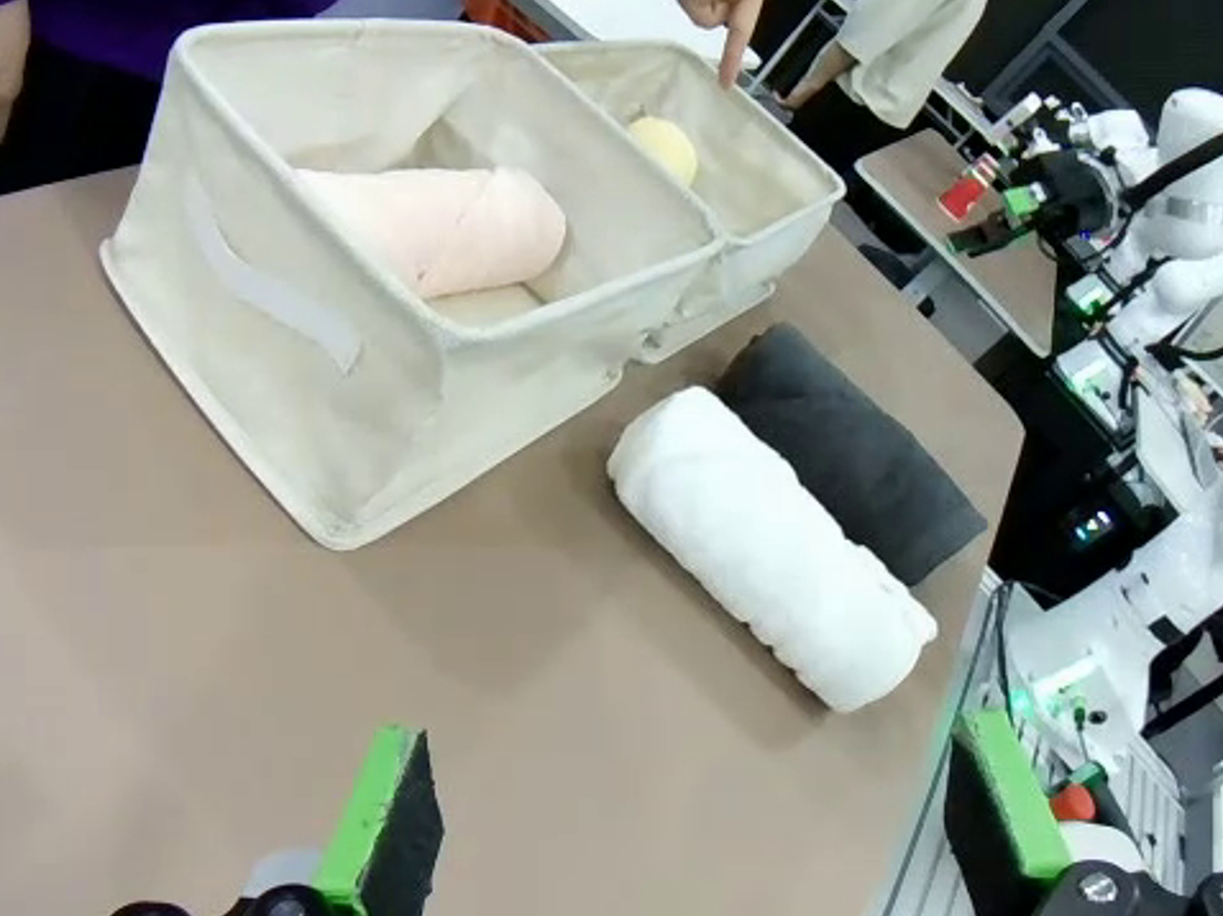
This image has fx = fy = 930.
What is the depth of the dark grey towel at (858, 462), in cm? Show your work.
Real size: about 20.5 cm
Edge pixels: (750, 344), (945, 557)
Apparent size = sqrt((945 - 750)^2 + (557 - 344)^2) = 289 px
Depth = focal length * real size / apparent size = 930 * 20.5 / 289 = 66.0 cm
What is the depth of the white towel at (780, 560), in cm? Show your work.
Real size: about 20.6 cm
Edge pixels: (638, 418), (898, 678)
Apparent size = sqrt((898 - 638)^2 + (678 - 418)^2) = 368 px
Depth = focal length * real size / apparent size = 930 * 20.6 / 368 = 52.1 cm
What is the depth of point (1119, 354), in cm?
189.9
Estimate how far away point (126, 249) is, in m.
0.40
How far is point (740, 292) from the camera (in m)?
0.74
